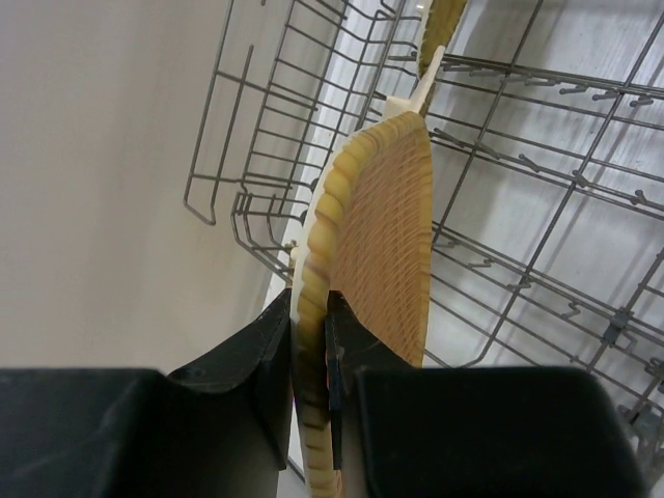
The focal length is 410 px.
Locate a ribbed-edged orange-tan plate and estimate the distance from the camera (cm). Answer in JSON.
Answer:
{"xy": [379, 239], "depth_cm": 21.3}

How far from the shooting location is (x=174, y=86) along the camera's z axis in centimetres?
51.3

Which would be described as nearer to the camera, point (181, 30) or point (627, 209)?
point (627, 209)

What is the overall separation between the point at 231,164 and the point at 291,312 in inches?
18.84

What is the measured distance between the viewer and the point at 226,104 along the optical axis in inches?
22.19

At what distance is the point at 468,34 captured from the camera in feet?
1.589

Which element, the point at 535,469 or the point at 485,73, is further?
the point at 485,73

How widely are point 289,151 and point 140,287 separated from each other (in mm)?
299

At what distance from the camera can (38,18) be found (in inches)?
15.81

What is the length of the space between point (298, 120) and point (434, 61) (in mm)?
290

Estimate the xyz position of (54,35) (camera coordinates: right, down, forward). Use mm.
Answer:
(-289, -226, 415)

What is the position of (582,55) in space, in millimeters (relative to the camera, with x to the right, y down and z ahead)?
(252, -202, 406)

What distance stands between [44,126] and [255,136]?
0.767ft

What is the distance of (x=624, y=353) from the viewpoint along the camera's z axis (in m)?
0.366

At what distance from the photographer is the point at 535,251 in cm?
40.2

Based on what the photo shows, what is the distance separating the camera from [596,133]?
0.393m

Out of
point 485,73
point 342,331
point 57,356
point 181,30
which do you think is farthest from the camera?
point 57,356

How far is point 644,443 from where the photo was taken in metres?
0.356
